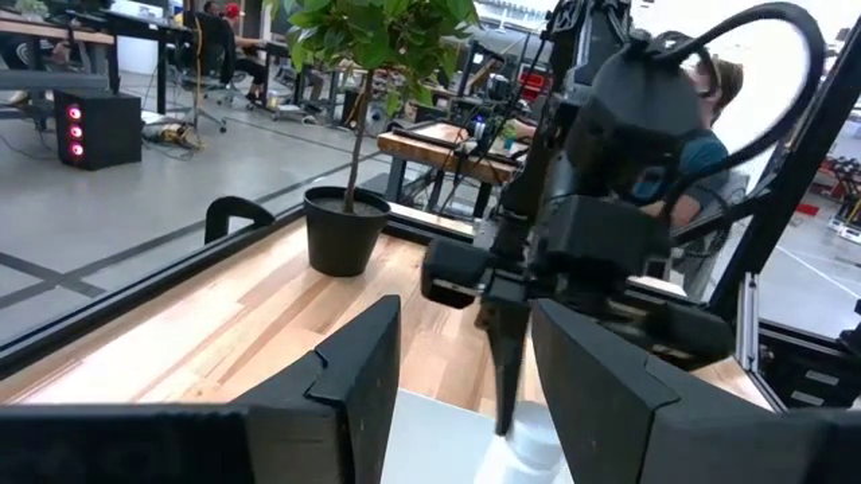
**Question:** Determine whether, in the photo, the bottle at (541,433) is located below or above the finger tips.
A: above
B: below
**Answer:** B

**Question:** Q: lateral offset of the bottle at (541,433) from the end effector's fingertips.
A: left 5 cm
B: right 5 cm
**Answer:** B

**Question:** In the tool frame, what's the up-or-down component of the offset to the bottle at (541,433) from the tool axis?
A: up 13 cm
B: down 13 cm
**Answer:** B

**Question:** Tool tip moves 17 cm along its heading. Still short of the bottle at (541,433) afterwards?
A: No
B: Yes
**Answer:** A

